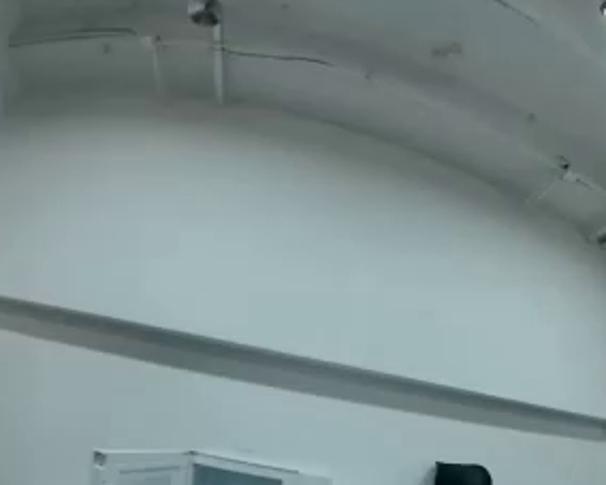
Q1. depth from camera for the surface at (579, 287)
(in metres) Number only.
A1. 1.93

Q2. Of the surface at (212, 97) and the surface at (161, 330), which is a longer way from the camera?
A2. surface at (212, 97)

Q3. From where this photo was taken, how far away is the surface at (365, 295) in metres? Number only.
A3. 1.66

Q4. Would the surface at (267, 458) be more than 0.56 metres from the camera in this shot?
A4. yes

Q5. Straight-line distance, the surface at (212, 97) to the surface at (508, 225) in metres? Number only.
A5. 2.21

